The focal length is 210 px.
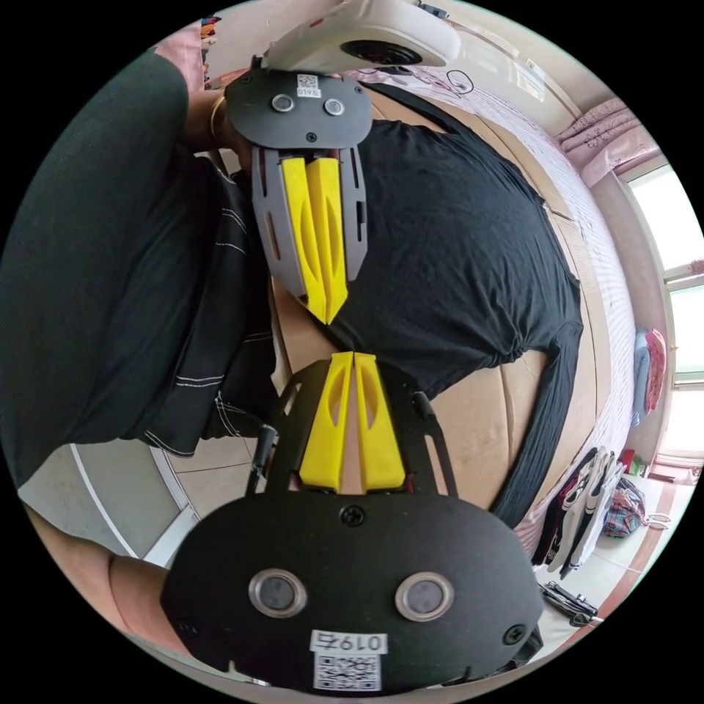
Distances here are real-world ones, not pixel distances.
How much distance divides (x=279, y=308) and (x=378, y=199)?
0.645 feet

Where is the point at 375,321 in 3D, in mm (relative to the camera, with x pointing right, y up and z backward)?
(22, 40, -223)

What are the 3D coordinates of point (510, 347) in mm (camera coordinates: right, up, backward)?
(211, 13, -234)

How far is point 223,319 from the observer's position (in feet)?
0.693

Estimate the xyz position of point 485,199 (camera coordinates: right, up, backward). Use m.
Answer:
(0.243, 0.292, -0.268)

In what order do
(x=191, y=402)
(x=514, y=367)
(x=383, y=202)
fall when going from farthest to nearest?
(x=514, y=367), (x=383, y=202), (x=191, y=402)

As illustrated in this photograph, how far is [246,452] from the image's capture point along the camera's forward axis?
0.851 m

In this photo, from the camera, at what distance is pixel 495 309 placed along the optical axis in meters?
0.248

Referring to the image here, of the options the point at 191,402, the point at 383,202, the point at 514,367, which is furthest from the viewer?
the point at 514,367

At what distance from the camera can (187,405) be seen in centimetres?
19.8

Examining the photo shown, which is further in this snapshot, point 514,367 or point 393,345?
point 514,367

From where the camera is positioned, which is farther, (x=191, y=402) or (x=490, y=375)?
(x=490, y=375)

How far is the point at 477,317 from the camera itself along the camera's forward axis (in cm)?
24.1

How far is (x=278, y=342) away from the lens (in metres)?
0.218

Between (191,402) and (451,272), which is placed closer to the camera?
(191,402)

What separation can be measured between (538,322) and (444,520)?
0.393m

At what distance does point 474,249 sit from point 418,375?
0.211 m

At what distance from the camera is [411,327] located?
0.745ft

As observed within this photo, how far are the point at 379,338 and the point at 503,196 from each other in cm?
43.2

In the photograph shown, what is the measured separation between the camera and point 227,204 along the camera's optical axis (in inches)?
6.63

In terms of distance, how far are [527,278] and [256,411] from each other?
488 millimetres

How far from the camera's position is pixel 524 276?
27.4cm
